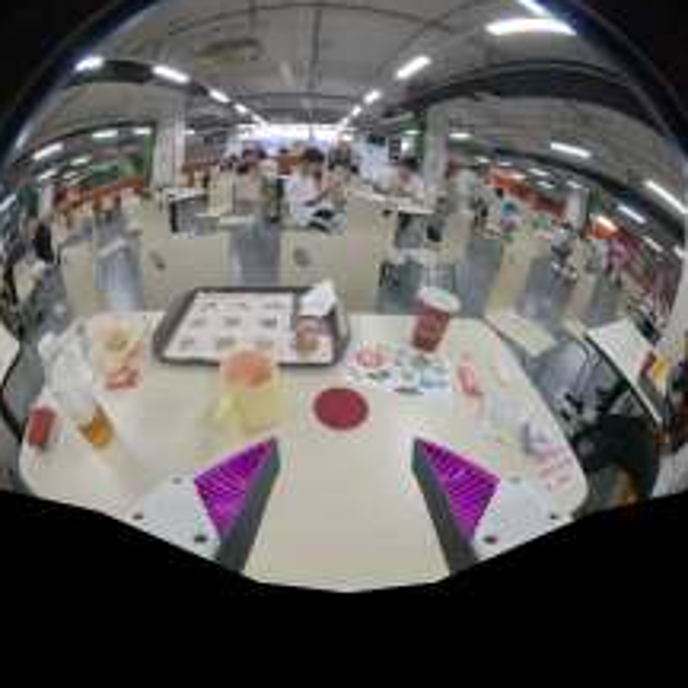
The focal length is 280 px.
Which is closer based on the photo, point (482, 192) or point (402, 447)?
point (402, 447)

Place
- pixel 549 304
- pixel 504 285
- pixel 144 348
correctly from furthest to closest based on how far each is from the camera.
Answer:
pixel 549 304 > pixel 504 285 > pixel 144 348

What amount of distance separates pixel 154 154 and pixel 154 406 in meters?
8.026

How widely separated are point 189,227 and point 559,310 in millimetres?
5624

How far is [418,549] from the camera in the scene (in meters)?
0.272

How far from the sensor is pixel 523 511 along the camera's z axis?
0.067m

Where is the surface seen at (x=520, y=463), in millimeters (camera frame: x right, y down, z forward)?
(306, 209, 378)

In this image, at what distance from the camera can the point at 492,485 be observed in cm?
9.1

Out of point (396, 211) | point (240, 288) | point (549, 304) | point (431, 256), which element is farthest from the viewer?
point (549, 304)

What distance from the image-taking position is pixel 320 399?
1.523 ft

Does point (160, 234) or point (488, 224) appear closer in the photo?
point (160, 234)

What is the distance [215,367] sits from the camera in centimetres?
49.4

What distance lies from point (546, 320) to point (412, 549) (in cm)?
341.6

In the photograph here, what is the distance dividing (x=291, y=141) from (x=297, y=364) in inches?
314.04

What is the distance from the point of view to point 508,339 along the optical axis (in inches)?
52.35

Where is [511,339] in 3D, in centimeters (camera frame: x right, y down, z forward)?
(90.1, -2.3, 131.0)

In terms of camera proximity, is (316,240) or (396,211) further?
(396,211)

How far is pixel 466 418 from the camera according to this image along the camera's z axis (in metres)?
0.457

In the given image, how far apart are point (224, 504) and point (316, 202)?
8.502 ft

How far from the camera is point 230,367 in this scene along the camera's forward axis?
0.401 metres

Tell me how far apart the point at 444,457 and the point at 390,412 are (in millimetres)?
346

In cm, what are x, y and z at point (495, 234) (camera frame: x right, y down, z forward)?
(284.6, -206.4, 439.1)

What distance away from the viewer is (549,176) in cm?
492.2
